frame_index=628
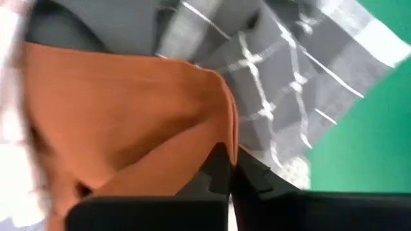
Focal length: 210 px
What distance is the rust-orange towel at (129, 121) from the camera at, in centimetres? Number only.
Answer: 13.9
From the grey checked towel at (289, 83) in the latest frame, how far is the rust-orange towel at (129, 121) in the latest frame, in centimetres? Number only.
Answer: 10.8
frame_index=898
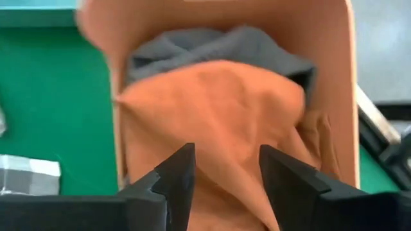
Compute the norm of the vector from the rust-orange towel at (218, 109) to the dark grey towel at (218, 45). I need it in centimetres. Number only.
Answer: 6.8
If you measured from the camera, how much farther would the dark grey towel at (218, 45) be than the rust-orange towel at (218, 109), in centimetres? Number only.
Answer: 3.7
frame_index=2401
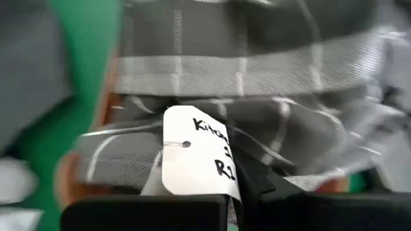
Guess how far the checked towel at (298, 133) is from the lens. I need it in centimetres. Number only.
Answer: 10.6
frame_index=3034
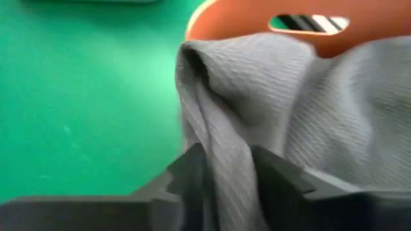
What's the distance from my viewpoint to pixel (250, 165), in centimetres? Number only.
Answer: 8.9
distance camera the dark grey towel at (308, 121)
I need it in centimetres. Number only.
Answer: 11.7
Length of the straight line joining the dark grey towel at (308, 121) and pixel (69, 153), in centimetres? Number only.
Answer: 26.2
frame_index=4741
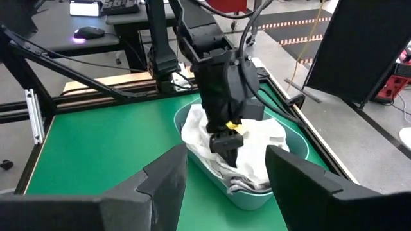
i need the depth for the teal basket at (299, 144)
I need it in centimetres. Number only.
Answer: 42.9
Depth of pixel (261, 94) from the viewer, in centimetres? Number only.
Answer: 73.6
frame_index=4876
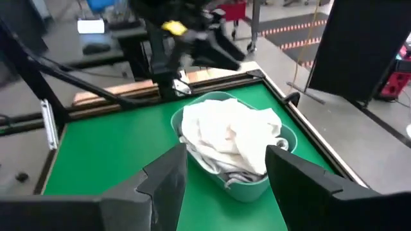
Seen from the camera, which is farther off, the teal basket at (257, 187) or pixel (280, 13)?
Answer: pixel (280, 13)
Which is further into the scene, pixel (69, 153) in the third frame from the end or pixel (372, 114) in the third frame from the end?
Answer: pixel (69, 153) in the third frame from the end
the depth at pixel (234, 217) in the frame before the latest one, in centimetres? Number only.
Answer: 43.8
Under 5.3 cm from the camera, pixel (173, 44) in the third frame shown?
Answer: no
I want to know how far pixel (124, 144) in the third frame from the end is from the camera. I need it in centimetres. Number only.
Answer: 24.6
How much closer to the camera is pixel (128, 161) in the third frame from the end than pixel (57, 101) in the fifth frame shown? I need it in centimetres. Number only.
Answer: 43.7
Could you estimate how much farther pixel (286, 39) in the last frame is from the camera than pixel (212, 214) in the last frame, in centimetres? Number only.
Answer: 269.6
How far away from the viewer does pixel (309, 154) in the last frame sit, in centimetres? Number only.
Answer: 56.0
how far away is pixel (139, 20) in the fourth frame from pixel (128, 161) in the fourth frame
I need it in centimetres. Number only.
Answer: 18.4
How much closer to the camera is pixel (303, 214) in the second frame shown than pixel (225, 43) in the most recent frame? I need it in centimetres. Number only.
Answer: 30.3
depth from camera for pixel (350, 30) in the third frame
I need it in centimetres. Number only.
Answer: 9.8
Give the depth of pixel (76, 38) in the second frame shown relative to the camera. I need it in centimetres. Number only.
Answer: 26.1
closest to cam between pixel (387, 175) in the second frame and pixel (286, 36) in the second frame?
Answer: pixel (286, 36) in the second frame
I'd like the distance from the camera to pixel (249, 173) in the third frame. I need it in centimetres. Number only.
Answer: 7.2
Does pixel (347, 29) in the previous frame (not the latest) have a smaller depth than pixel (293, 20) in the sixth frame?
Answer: yes
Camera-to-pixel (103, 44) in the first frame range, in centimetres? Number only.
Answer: 12.2
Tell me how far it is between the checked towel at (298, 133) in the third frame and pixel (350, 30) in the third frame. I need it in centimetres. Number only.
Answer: 5.5
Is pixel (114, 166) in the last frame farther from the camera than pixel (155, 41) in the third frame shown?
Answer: yes
